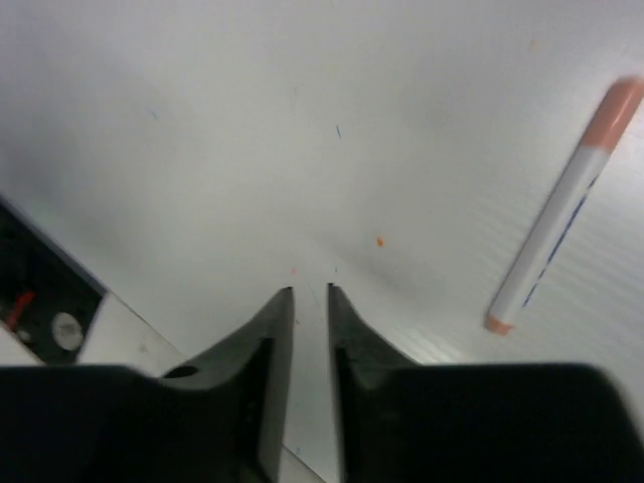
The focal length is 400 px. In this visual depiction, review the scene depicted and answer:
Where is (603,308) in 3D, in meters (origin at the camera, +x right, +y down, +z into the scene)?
(0.125, 0.029, 0.176)

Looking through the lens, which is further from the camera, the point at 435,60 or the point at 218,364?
the point at 435,60

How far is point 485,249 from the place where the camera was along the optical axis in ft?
0.632

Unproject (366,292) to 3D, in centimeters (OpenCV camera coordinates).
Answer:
(2.3, 2.6, 21.6)

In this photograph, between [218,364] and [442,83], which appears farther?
[442,83]

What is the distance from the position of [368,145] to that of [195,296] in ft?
0.479

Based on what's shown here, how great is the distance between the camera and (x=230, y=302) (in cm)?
24.9

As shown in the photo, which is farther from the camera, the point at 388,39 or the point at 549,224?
the point at 388,39

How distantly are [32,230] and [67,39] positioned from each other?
149mm

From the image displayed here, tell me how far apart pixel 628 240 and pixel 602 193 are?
0.076ft

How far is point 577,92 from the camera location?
0.174 meters

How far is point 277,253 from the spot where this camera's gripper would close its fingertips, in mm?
89

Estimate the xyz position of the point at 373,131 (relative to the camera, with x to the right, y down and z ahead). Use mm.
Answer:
(26, -59, 208)

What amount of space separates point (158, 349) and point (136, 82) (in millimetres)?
182

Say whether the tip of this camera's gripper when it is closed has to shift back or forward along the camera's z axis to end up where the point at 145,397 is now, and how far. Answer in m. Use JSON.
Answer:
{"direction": "back", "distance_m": 0.114}

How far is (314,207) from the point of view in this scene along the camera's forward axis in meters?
0.224

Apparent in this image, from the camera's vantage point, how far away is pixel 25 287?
317mm

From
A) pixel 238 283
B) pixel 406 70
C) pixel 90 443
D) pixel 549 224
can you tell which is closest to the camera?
pixel 90 443

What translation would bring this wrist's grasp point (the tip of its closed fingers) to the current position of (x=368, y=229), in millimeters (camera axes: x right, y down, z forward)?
(29, -27, 64)

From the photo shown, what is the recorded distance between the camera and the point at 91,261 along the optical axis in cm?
29.2

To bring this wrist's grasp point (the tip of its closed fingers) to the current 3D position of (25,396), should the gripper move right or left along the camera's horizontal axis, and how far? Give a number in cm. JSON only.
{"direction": "left", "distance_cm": 1.9}

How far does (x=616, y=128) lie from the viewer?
16.6cm

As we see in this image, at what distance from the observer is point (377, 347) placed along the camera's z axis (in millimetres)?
88

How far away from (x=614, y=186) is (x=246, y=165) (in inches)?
7.36

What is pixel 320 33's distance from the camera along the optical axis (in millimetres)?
215

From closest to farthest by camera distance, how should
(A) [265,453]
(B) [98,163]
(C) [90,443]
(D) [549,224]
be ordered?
(C) [90,443]
(A) [265,453]
(D) [549,224]
(B) [98,163]

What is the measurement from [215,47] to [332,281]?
0.158m
